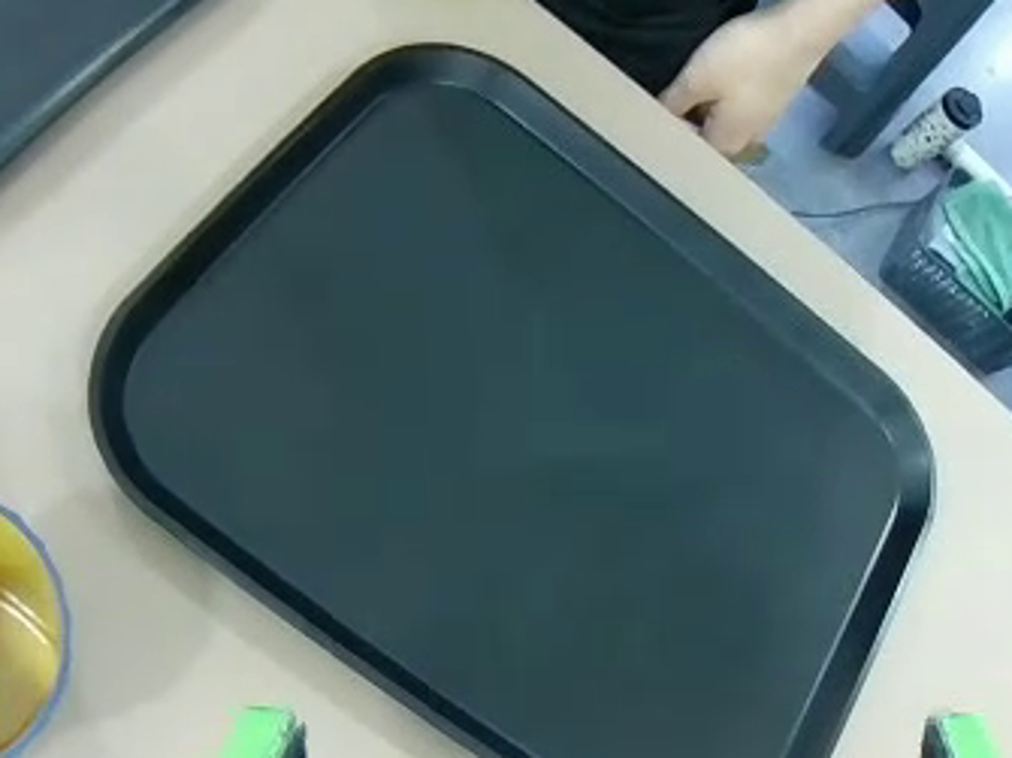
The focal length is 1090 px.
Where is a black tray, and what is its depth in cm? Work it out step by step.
Position in the image: (451, 385)
Endpoints: (219, 209), (857, 687)
Apparent size = √((857 - 219)² + (687 - 209)²) = 797 px
Physical size ≈ 34.4 cm
Distance = focal length × physical size / apparent size = 1090 × 34.4 / 797 = 47.0 cm
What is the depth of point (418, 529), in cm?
42.1
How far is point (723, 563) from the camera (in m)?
0.47
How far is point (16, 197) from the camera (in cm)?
39.2
